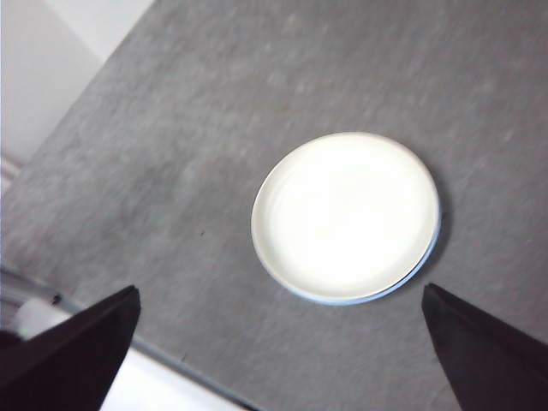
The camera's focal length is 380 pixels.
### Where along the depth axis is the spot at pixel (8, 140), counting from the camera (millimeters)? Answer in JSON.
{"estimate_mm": 1287}

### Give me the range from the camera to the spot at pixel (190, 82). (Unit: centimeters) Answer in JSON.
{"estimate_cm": 69.4}

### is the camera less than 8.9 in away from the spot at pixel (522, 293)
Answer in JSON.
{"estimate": false}

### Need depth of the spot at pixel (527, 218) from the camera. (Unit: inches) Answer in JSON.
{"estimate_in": 14.9}

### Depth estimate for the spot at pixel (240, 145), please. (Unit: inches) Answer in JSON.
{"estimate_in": 22.3}

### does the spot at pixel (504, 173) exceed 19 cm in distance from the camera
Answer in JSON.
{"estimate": true}

